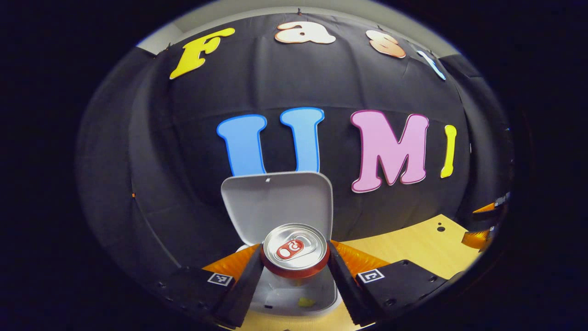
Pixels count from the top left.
**Question:** Depth reading at the red pop can at column 294, row 250, in millimeters? Answer in a sentence.
**Answer:** The red pop can at column 294, row 250 is at a depth of 109 millimeters.

**Question:** depth from camera for the spot at column 196, row 250
Report lengths in millimeters. Answer in a sentence.
**Answer:** In camera coordinates, the spot at column 196, row 250 has a depth of 494 millimeters.

**Question:** The spot at column 287, row 120 — depth, in millimeters? Answer in a sentence.
**Answer:** The distance from the camera to the spot at column 287, row 120 is 430 millimeters.

**Question:** From where the camera stands, is the spot at column 355, row 209 or the spot at column 268, row 251 closer? Answer in a sentence.
**Answer:** Checking the spot at column 355, row 209 against the spot at column 268, row 251, the one with less depth is the spot at column 268, row 251.

**Question:** Roughly how far is the red pop can at column 294, row 250 from the spot at column 355, row 209 in the actual scene, in millimeters? Answer in a sentence.
**Answer:** Measured in 3D, the distance from the red pop can at column 294, row 250 to the spot at column 355, row 209 is 484 millimeters.

